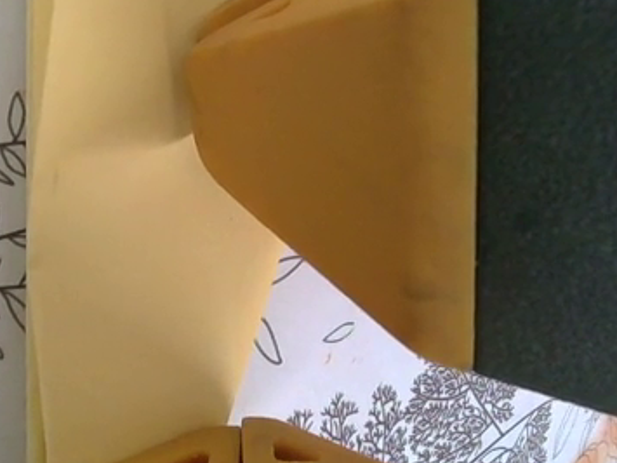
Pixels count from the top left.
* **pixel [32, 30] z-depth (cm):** 6.9
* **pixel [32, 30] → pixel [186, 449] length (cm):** 5.1
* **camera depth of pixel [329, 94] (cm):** 5.6
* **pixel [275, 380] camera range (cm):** 10.8
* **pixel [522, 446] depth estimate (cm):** 18.1
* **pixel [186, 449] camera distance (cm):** 8.2
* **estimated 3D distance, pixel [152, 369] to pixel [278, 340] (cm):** 2.5
